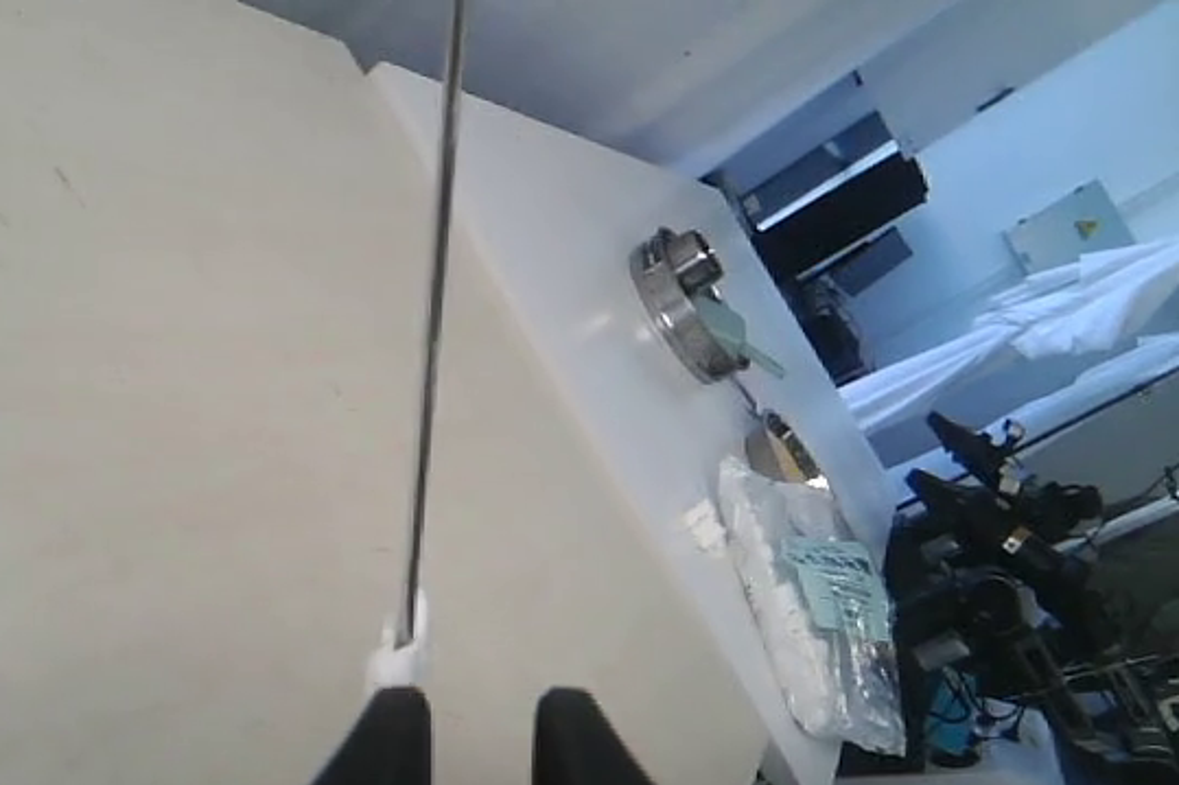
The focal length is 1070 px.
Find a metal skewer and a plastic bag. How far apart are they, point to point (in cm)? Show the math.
Metal skewer: at (438, 318), depth: about 75.2 cm
Plastic bag: at (812, 580), depth: about 101.5 cm
Offset across the image: about 40.1 cm
Depth offset = 101.5 - 75.2 = 26.3 cm
Straight-line distance = sqrt(offset across the image^2 + depth offset^2) = sqrt(40.1^2 + 26.3^2) = 48.0 cm
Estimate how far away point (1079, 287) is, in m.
3.470
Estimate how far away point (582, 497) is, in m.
0.842
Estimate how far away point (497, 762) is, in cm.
55.8
